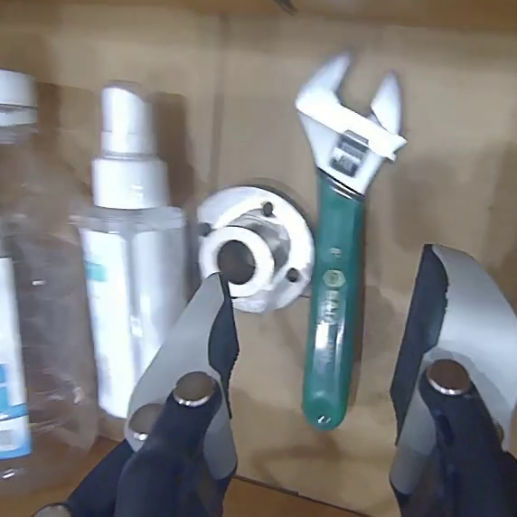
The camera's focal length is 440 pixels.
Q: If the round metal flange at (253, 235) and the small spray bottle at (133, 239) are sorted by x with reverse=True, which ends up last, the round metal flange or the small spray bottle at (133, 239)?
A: The small spray bottle.
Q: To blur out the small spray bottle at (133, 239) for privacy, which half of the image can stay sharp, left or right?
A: Right.
